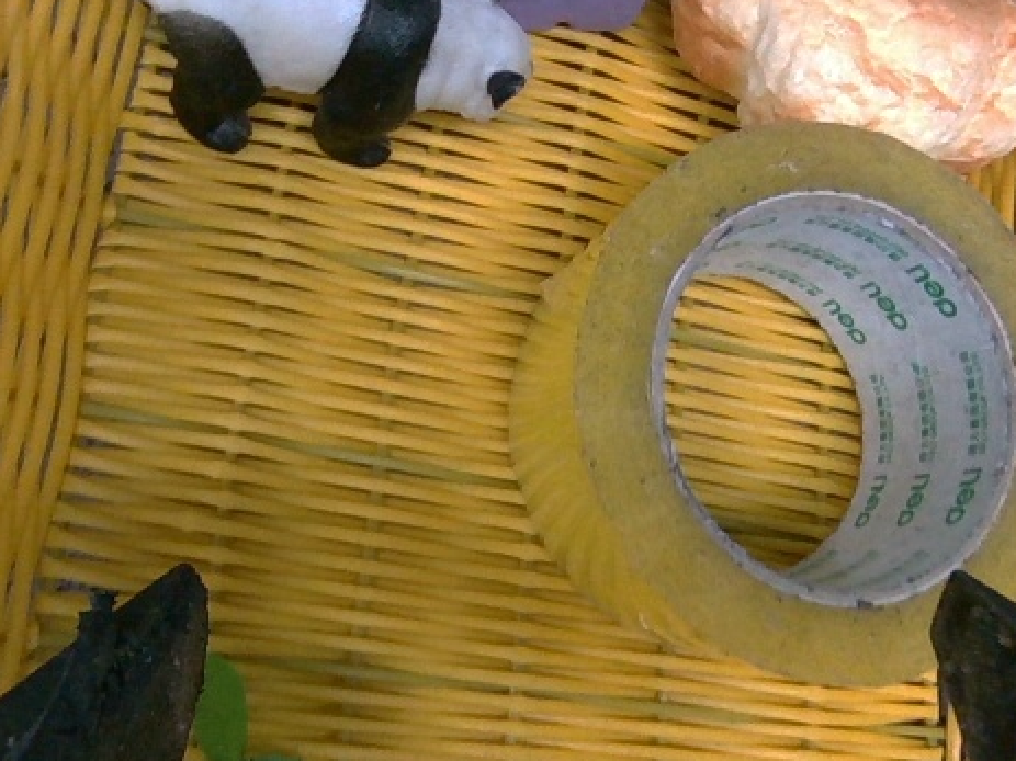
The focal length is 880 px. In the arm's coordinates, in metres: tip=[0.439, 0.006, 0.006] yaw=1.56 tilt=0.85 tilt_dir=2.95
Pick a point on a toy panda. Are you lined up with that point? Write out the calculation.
Toy panda: pixel (330, 33)
Spot straight below the gripper: (432, 654)
Offset right in the picture ≈ -0.033 m
Offset up in the picture ≈ 0.109 m
Picture right, in the arm's axes = (cos(yaw), sin(yaw)) = (cos(1.56), sin(1.56)) = (0.011, 1.000)
Picture up, in the arm's axes = (-sin(yaw), cos(yaw)) = (-1.000, 0.011)
Move = offset right * picture right + offset up * picture up = -0.033 * (0.011, 1.000) + 0.109 * (-1.000, 0.011) = (-0.109, -0.032) m
Goal = tip + move = (0.439, 0.006) + (-0.109, -0.032) = (0.330, -0.026) m
Length of the move = sqrt((-0.109)^2 + (-0.032)^2) = 0.114 m
Lined up (within 0.02 m)? 0.114 >= 0.02, so no
